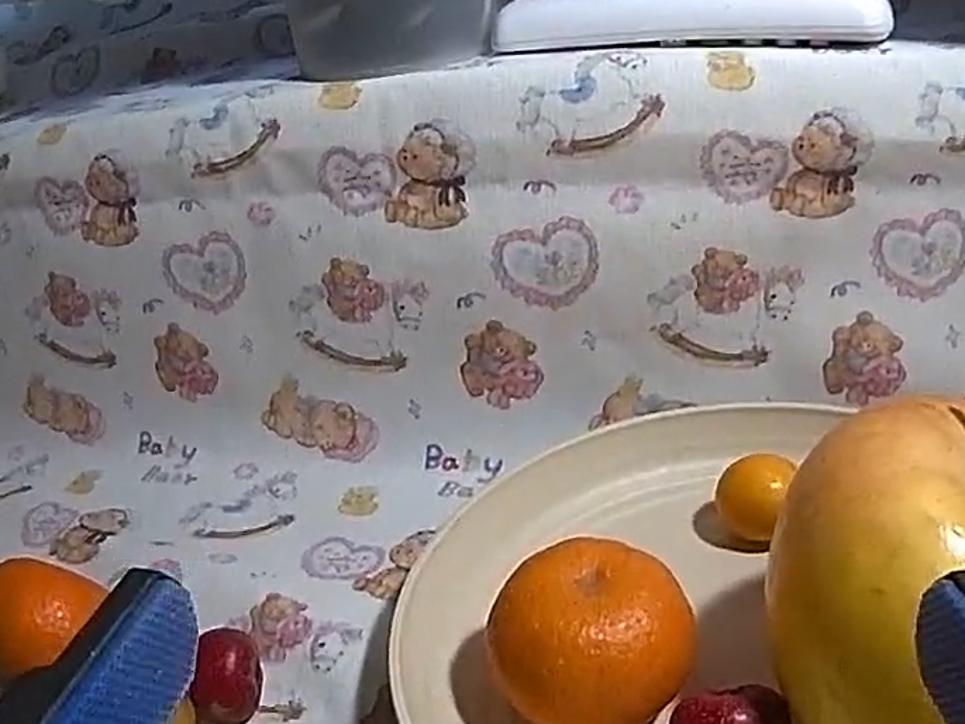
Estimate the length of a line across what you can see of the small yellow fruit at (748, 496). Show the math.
Real size ≈ 2.7 cm
Endpoints: (735, 535), (764, 453)
Size in pixels = sqrt((764 - 735)^2 + (535 - 453)^2) = 87 px
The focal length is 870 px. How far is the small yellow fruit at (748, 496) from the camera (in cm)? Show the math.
Distance = focal length * real size / size in pixels = 870 * 2.7 / 87 = 27.0 cm
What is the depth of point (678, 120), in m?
0.274
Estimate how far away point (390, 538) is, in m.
0.291
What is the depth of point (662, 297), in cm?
30.1
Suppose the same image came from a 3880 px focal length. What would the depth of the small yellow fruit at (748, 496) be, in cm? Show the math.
Distance = focal length * real size / size in pixels = 3880 * 2.7 / 87 = 120.4 cm
